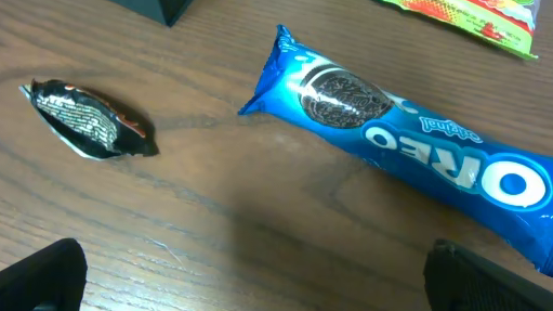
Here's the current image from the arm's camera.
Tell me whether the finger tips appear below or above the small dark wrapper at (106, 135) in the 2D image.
Below.
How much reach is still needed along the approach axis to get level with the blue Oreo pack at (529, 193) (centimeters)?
6.6 cm.
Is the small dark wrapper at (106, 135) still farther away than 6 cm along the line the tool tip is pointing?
Yes.
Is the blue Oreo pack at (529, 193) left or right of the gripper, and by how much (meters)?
0.128 m right.
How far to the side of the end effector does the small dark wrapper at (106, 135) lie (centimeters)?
7.9 cm left.
